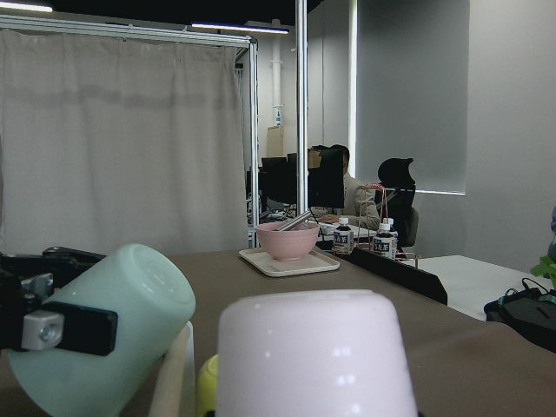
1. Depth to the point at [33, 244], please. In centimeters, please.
Roughly 167.3 cm from the viewpoint.
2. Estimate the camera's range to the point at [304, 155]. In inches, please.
It's 55.8 in away.
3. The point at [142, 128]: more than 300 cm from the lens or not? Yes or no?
no
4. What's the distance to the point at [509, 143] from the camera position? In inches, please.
Somewhere near 106.8 in.
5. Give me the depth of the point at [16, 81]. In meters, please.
I'd say 1.617 m.
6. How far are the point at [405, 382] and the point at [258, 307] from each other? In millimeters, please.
Approximately 43 mm.
